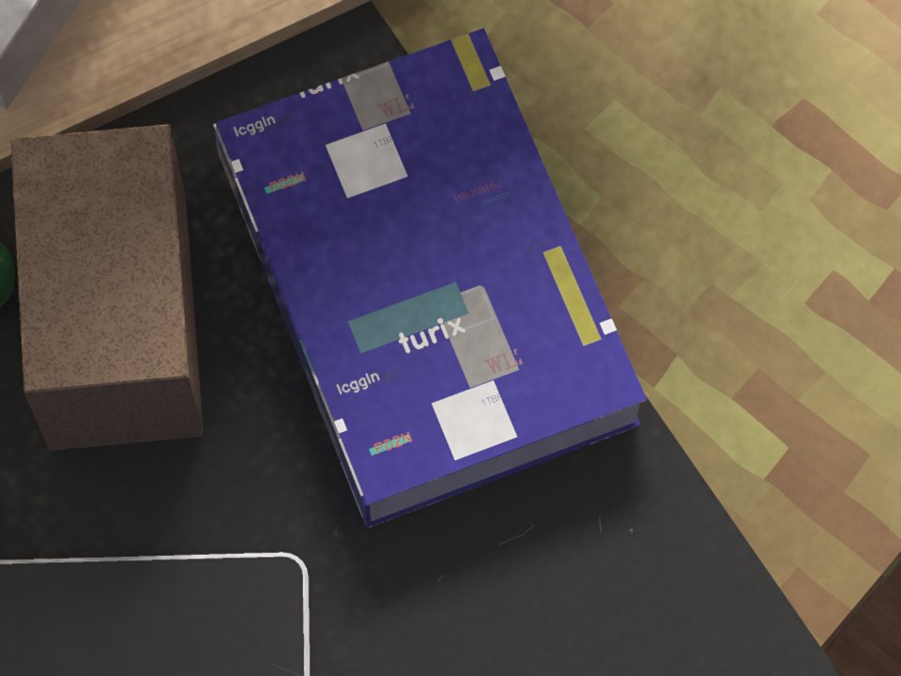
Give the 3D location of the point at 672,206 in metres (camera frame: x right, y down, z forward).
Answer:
(0.097, -0.057, 1.195)

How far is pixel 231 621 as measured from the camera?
44.18 inches

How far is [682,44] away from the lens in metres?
1.22

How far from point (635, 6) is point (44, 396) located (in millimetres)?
329

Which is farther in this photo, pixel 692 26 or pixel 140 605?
pixel 692 26

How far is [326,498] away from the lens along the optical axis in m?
1.15

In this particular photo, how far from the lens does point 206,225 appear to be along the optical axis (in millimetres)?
1189

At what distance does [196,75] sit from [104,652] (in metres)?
0.26

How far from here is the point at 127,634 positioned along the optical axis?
112.0 cm

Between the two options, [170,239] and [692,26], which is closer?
[170,239]

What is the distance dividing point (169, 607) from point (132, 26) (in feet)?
0.86

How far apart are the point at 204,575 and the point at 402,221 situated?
0.17 meters

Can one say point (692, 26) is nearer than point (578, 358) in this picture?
No

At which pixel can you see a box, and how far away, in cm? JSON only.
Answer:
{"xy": [105, 287], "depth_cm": 109.4}

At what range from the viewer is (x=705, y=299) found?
1181 millimetres

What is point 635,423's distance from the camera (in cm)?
115.9

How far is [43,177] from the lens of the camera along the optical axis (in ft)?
3.64

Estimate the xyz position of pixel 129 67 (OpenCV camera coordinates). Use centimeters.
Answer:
(-14.0, -11.8, 119.9)
